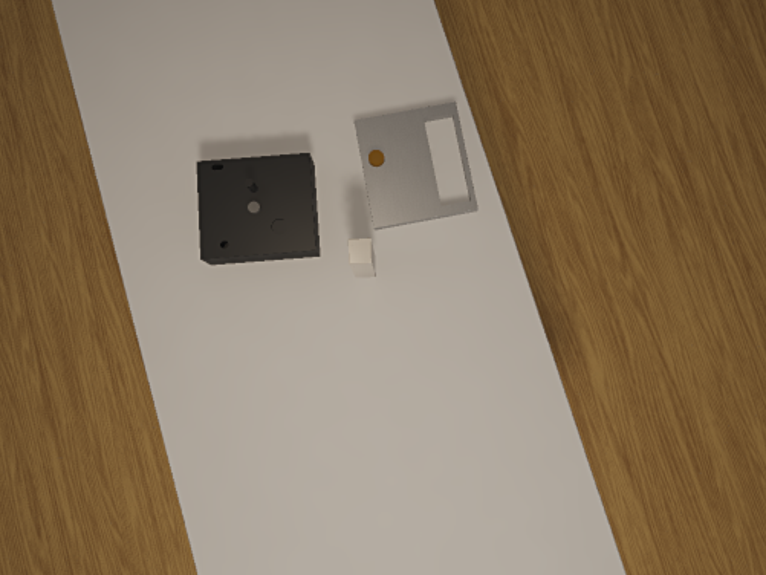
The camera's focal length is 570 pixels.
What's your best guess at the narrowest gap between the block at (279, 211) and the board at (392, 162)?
approximately 74 mm
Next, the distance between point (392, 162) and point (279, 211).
approximately 192 mm
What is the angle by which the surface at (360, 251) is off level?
approximately 0 deg
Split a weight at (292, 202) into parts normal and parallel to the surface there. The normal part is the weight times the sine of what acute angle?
approximately 90 deg
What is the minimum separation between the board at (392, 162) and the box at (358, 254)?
approximately 39 mm
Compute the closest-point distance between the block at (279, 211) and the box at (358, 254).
approximately 54 mm
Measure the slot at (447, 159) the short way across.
approximately 47 mm
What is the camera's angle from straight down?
approximately 8 deg
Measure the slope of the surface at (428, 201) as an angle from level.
approximately 0 deg
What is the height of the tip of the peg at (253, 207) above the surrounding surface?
approximately 7 mm
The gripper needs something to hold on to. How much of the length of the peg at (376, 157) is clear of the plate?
approximately 8 mm
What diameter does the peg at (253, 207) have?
approximately 17 mm
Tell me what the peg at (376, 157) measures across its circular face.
approximately 25 mm
